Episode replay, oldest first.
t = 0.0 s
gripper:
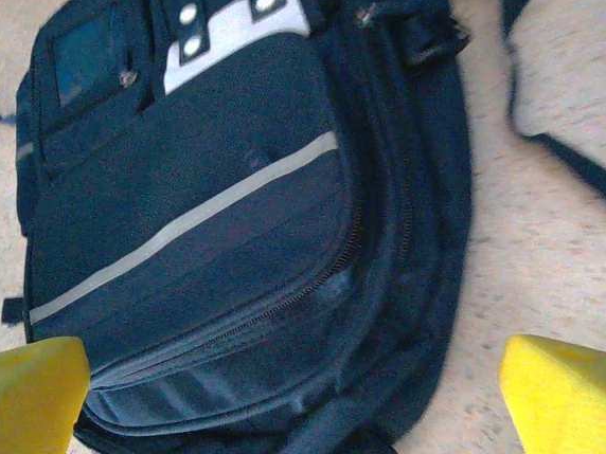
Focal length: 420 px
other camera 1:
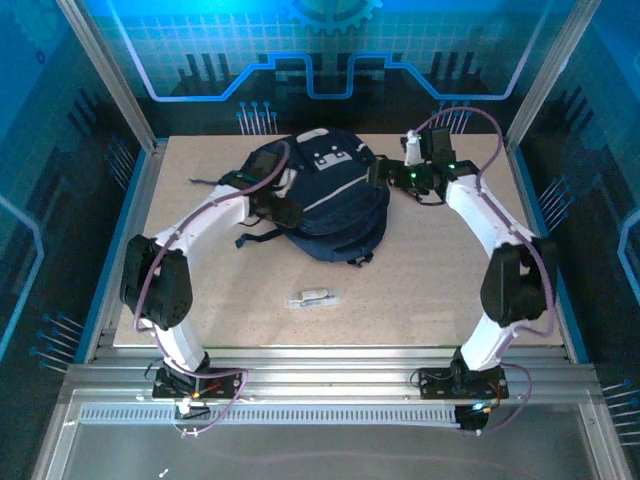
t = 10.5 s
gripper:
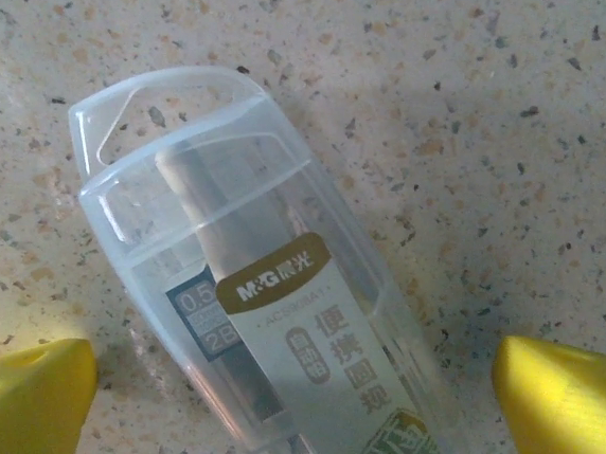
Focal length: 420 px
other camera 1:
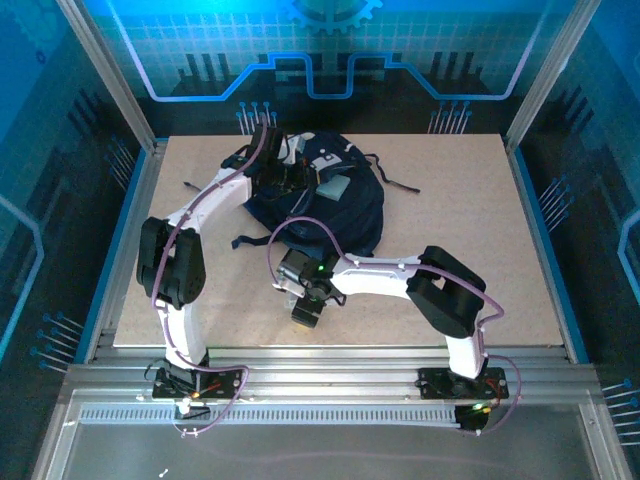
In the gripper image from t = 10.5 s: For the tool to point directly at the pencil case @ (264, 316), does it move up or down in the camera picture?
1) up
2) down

1)

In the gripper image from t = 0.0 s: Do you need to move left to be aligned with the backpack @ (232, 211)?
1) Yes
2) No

1)

